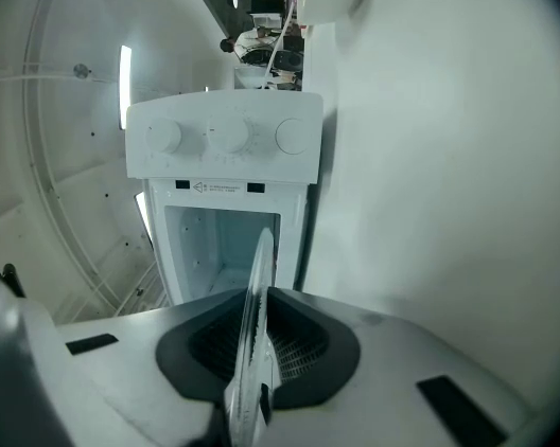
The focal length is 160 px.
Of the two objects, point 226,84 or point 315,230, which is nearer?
point 315,230

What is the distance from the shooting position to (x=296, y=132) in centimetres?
14.1

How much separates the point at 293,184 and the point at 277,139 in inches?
2.50

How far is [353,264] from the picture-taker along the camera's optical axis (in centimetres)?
12.2

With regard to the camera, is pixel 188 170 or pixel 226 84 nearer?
pixel 188 170

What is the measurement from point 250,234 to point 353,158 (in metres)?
0.39

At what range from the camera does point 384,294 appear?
0.08 meters

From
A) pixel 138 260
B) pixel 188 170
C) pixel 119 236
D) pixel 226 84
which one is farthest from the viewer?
pixel 226 84

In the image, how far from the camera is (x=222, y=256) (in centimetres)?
48.8

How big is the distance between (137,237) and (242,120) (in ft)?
12.53

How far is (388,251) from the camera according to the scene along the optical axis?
0.277 feet

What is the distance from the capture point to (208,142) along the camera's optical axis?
0.452 feet

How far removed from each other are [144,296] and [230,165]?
3720 mm

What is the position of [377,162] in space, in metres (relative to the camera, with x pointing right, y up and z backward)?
(0.064, 0.039, -0.094)

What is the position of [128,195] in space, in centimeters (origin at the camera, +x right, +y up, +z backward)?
(-281.7, 49.7, -222.3)

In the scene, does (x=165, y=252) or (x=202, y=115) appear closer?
(x=202, y=115)

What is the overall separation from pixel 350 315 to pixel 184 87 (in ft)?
16.47

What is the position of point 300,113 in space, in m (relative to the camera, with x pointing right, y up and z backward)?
(0.022, 0.104, -0.134)

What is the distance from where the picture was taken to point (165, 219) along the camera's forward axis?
0.660 ft

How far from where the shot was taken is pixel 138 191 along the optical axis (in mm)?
2437

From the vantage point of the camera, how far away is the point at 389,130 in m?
0.08

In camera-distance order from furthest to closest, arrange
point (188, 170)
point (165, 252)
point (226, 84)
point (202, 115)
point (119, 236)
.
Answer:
point (226, 84) → point (119, 236) → point (165, 252) → point (188, 170) → point (202, 115)

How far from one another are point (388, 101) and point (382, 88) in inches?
0.49
